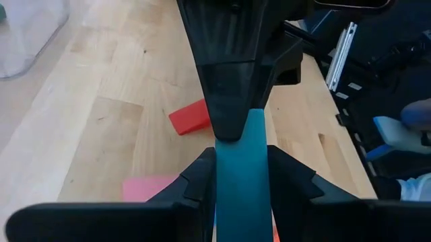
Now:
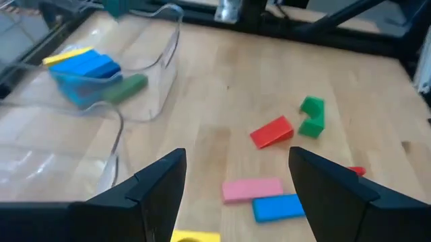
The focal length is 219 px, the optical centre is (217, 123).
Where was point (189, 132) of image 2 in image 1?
[77, 103]
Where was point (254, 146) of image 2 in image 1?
[174, 130]
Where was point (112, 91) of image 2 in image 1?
out of view
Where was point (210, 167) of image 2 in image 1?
[107, 156]
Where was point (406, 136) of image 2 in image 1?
[321, 129]
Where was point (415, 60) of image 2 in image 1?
[328, 60]
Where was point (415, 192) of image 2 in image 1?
hidden
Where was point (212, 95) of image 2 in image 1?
[121, 56]
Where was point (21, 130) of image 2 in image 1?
out of view
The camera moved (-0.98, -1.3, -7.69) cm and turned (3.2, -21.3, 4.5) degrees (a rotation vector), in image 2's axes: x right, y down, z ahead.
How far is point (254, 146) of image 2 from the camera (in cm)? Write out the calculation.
In image 1: (174, 130)
Lens distortion: small
Corrected for the turn = (174, 130) rotated by (-3.2, 21.3, -4.5) degrees = (257, 143)
Parallax in x = 257 - 254 = 3 px, too small to triangulate
Depth by eye ~ 32.4 cm
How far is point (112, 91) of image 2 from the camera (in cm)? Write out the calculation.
In image 1: out of view, so can't triangulate
Depth by eye ~ 33.7 cm
